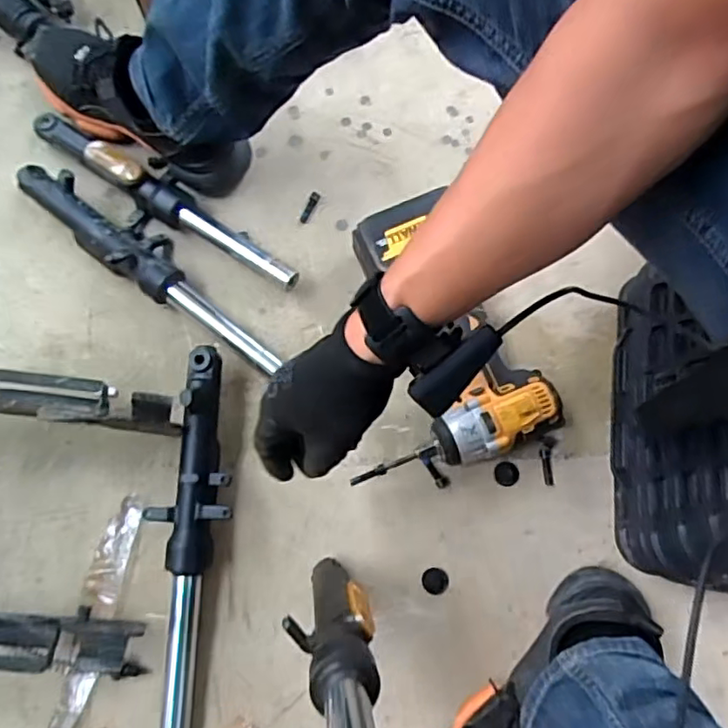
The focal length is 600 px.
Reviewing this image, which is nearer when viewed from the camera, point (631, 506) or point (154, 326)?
point (631, 506)

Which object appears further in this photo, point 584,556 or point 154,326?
point 154,326

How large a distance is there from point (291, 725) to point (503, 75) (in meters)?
0.556

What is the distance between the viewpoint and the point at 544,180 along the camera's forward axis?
29.8cm

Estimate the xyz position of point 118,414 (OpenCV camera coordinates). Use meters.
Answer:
(-0.256, 0.052, 0.628)

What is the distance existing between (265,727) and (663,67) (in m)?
0.585

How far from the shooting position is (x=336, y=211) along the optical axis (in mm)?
684

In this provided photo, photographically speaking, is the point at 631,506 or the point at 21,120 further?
the point at 21,120

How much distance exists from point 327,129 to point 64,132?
300 millimetres

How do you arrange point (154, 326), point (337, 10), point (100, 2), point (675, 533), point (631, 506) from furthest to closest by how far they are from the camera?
point (100, 2)
point (154, 326)
point (631, 506)
point (675, 533)
point (337, 10)

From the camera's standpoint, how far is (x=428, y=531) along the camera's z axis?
23.30 inches

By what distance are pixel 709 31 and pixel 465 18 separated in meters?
0.143

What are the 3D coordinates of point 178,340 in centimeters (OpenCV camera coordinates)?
(-20.0, -2.5, 64.8)

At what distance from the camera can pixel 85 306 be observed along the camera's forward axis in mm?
659

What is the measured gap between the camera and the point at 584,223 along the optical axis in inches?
12.65

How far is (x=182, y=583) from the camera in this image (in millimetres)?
571

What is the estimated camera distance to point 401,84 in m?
0.724

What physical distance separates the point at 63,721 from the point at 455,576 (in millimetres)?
382

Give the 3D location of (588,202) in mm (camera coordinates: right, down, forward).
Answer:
(115, -83, 309)

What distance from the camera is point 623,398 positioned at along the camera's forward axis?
612 mm

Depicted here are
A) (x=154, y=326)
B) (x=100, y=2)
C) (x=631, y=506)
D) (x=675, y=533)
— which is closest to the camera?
(x=675, y=533)

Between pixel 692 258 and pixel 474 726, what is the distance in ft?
1.330

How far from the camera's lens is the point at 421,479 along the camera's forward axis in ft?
1.986
